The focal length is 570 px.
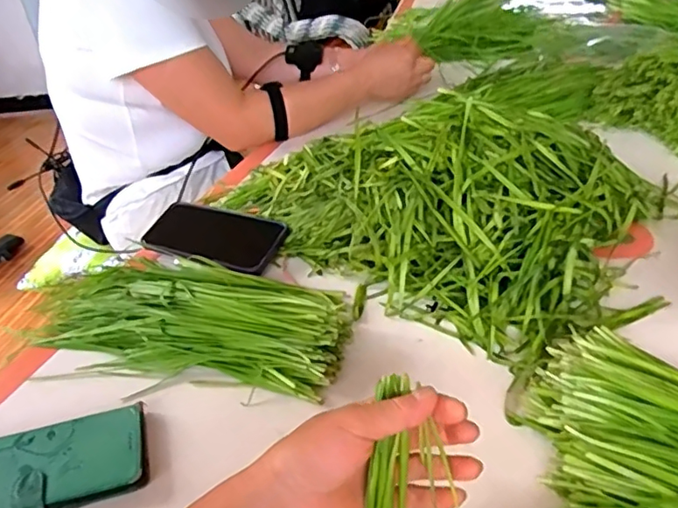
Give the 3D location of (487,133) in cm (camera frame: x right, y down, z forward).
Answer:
(14.7, -12.0, 60.1)

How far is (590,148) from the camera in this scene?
24.42 inches

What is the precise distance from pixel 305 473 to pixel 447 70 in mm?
940

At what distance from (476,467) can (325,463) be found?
0.313 ft

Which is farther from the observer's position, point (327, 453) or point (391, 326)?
point (391, 326)

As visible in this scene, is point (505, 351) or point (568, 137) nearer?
point (505, 351)

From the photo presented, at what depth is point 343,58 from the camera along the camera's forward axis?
1104 millimetres

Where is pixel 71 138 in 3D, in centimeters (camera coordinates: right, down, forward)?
(-43.1, -18.4, 89.1)

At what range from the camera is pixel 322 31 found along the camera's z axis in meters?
1.864

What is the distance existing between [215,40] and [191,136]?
178 millimetres

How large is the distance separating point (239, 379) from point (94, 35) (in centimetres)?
57.5

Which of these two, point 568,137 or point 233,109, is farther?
point 233,109

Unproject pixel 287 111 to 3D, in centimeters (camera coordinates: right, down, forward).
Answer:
(-8.3, -21.7, 88.7)

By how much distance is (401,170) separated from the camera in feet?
1.891

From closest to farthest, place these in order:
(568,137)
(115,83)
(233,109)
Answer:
(568,137) → (115,83) → (233,109)

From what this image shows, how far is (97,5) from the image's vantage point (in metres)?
0.773

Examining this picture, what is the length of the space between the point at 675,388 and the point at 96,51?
0.793 metres

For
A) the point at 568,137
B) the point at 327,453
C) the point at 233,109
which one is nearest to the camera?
the point at 327,453

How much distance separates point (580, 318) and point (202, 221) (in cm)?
44.1

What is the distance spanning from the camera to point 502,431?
429 mm

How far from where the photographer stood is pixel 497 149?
0.590 m

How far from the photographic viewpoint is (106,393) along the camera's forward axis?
472mm

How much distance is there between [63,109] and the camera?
851 millimetres
